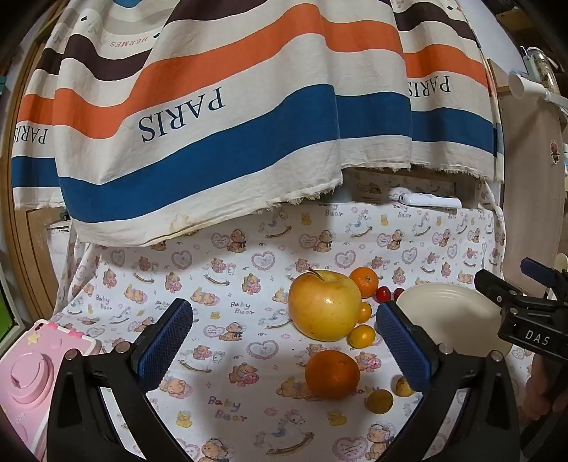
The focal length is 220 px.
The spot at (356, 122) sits 26.1 centimetres from the camera.
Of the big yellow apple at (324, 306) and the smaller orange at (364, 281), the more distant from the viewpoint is the smaller orange.
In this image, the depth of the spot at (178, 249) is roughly 31.8 centimetres.
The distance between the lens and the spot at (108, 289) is 28.9 centimetres.
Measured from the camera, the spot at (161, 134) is 23.3 centimetres away.
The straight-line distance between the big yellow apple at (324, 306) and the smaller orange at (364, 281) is 12.6 centimetres.
